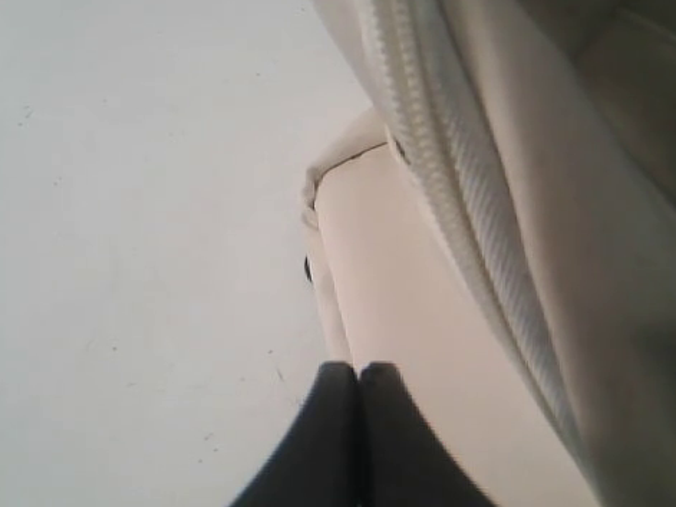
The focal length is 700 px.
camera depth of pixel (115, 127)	43.8 centimeters
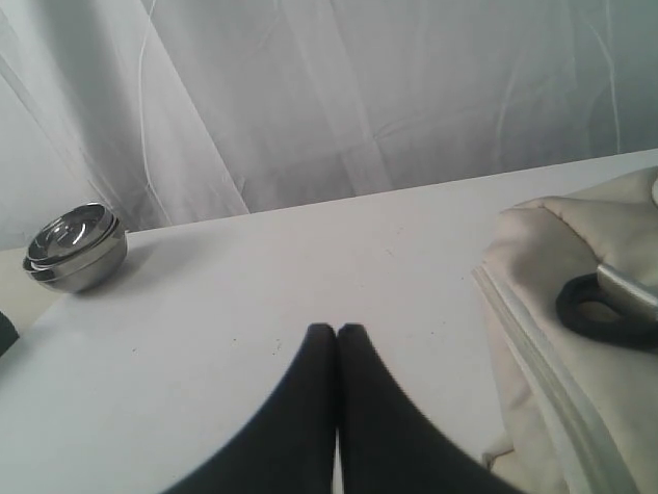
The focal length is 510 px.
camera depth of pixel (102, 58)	79.4 centimeters
